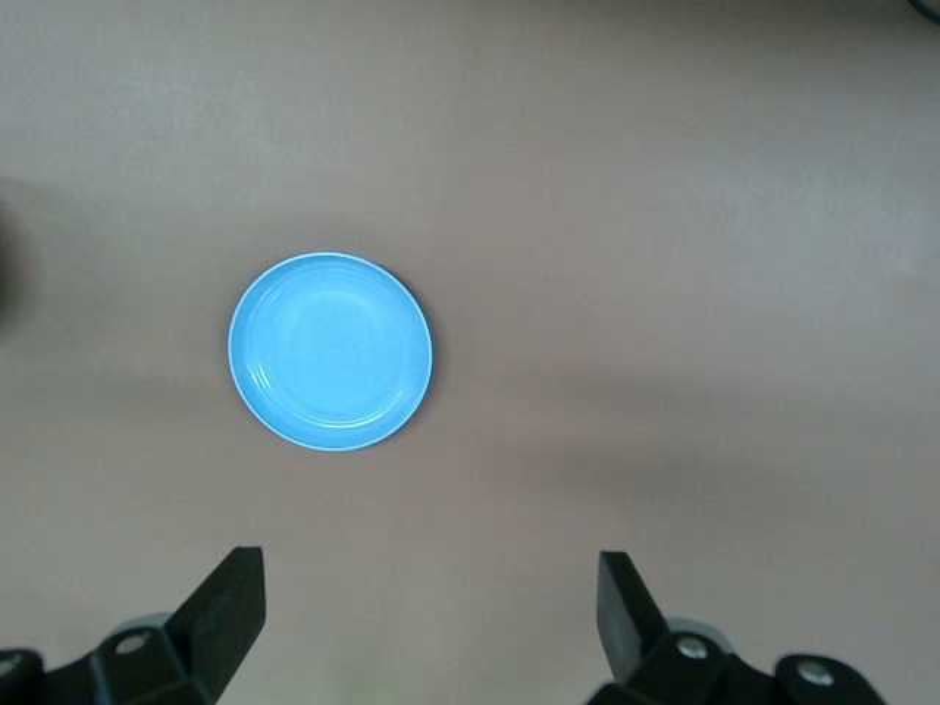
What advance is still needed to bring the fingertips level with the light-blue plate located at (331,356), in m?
0.406 meters
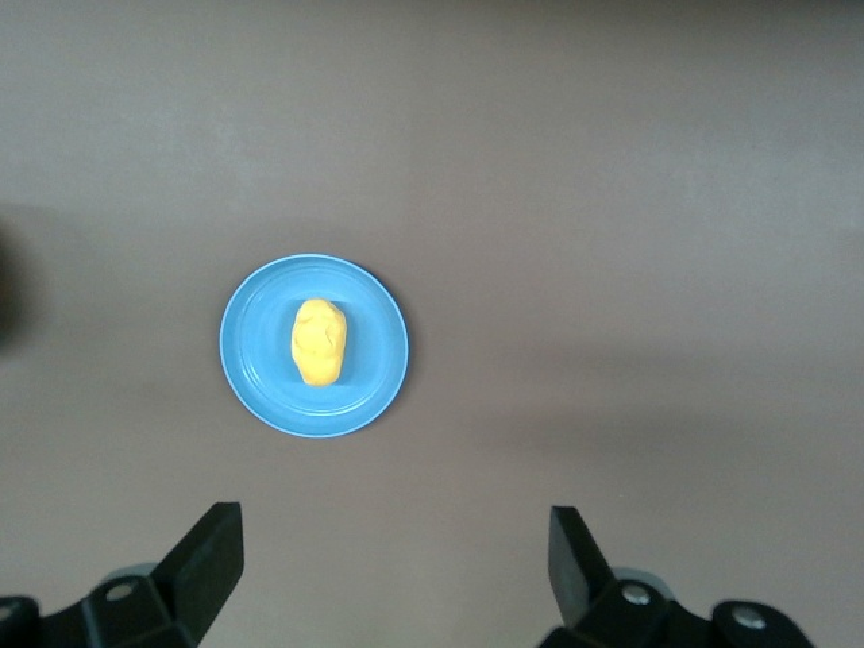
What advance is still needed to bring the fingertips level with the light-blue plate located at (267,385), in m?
0.401 meters
